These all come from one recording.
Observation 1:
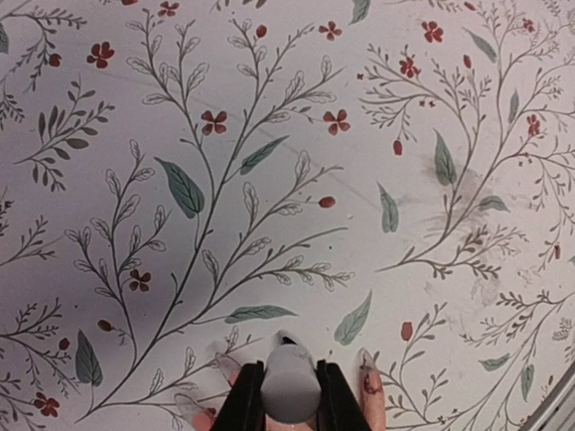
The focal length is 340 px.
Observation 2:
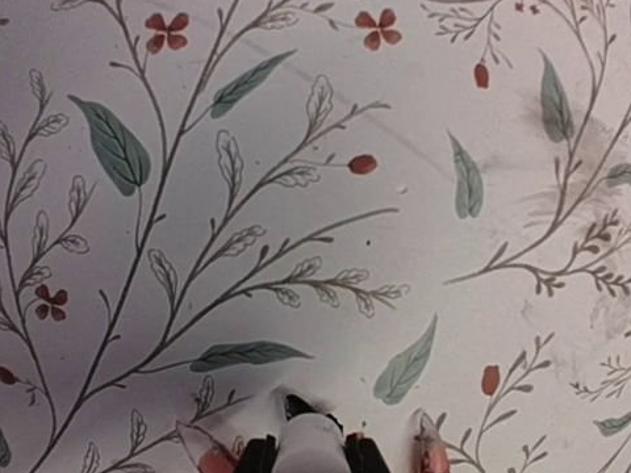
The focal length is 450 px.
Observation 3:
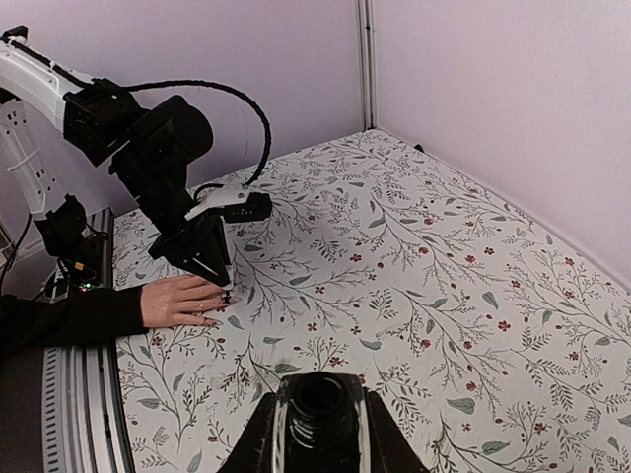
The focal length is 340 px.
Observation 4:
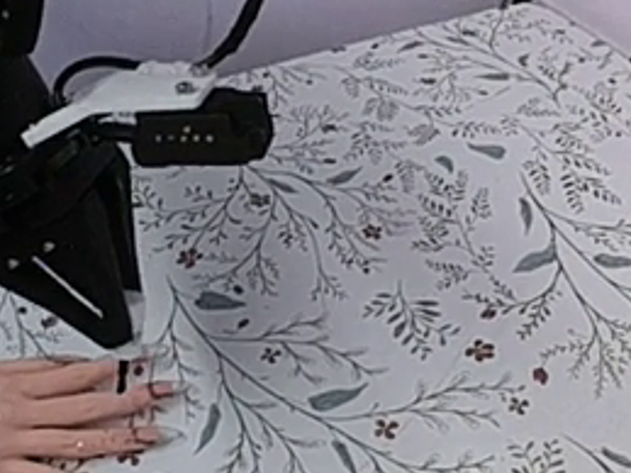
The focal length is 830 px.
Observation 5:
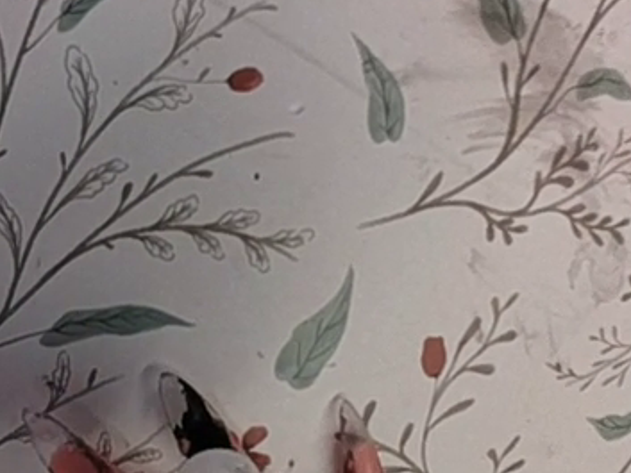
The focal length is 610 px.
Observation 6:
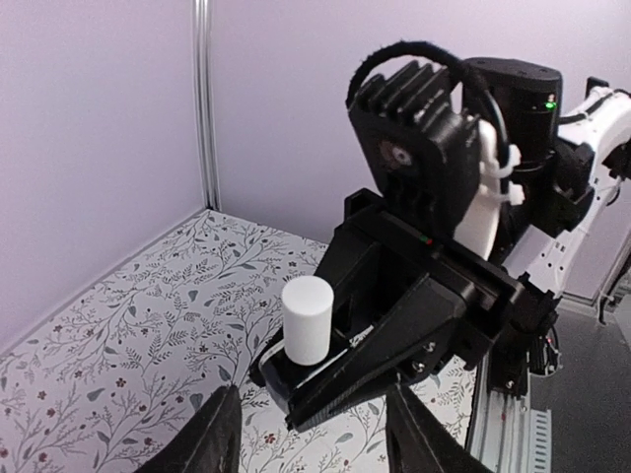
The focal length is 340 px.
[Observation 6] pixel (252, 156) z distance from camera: 79.8 cm
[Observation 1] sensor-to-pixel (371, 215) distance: 17.0 cm
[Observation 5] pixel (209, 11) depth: 13.2 cm
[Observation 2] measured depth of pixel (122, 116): 11.5 cm
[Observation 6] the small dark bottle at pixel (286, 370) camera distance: 11.7 cm
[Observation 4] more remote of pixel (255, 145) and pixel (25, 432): pixel (25, 432)
